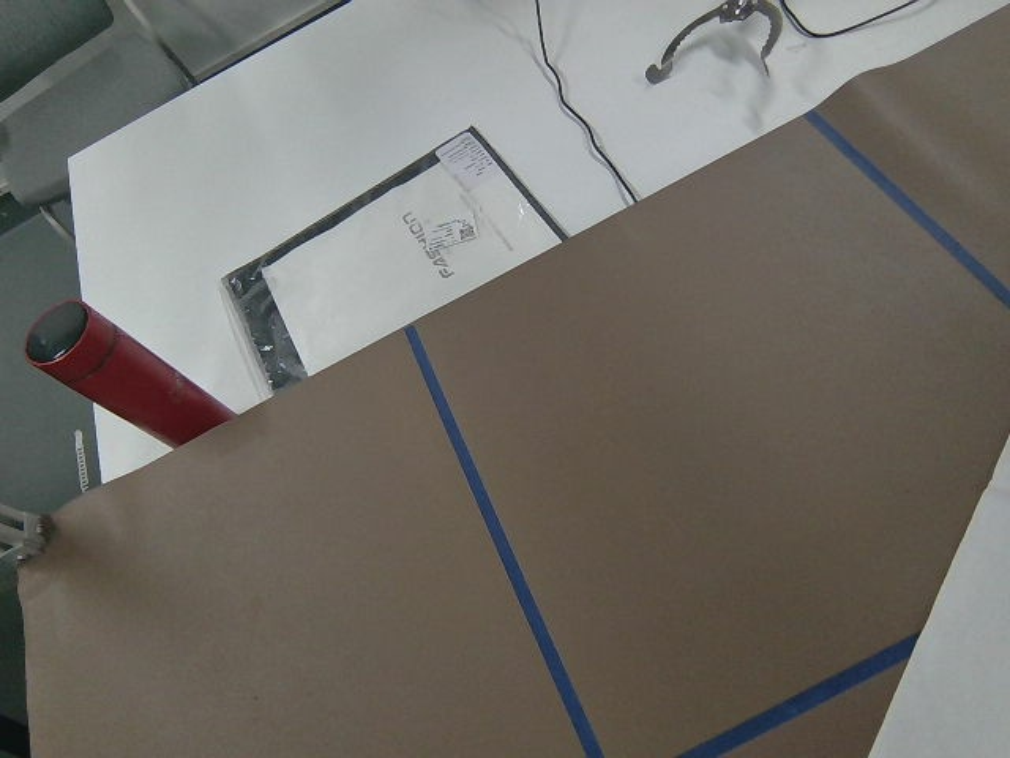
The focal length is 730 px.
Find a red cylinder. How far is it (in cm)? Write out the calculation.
Location: (74, 343)
Edges: (38, 319), (199, 434)
Apparent span = sqrt((199 - 38)^2 + (434 - 319)^2) = 198 px
Real span: about 16.5 cm
Depth = focal length * real span / apparent span = 730 * 16.5 / 198 = 60.8 cm
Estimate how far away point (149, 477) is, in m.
0.650
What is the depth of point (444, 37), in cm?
100.3
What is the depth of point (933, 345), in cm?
52.0
